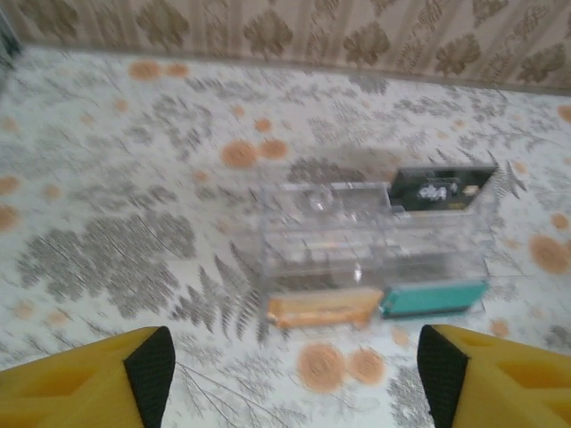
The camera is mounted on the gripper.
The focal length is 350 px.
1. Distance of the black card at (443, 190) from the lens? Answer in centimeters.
28.6
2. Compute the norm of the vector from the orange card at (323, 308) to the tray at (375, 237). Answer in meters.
0.112
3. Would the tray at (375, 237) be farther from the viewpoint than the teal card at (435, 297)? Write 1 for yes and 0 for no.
1
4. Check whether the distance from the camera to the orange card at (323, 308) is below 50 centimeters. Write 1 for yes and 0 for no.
1
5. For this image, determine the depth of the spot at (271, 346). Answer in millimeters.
302
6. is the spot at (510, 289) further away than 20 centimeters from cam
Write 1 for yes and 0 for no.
1
